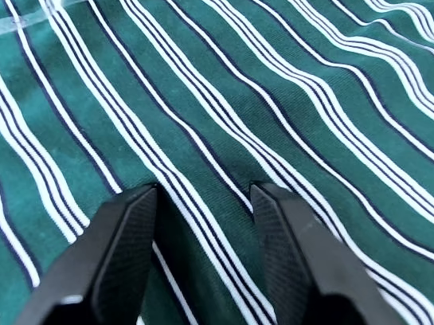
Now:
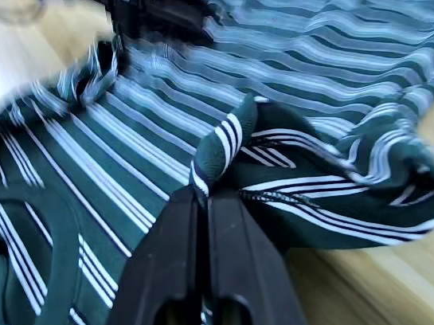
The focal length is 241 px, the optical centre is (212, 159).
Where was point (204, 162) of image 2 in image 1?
moved
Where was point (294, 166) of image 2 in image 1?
moved
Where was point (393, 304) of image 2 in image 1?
out of view
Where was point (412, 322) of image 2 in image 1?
out of view
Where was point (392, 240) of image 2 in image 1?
out of view
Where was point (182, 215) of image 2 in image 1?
on the gripper
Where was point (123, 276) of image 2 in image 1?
on the gripper
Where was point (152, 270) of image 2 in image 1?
on the gripper
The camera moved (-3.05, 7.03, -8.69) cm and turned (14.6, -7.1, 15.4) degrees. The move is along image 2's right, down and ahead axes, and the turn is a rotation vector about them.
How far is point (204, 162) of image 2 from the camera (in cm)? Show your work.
Match in image 1: it moved, so can't triangulate
Depth ≈ 9.0 cm
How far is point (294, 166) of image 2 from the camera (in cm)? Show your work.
Match in image 1: it moved, so can't triangulate
Depth ≈ 11.2 cm
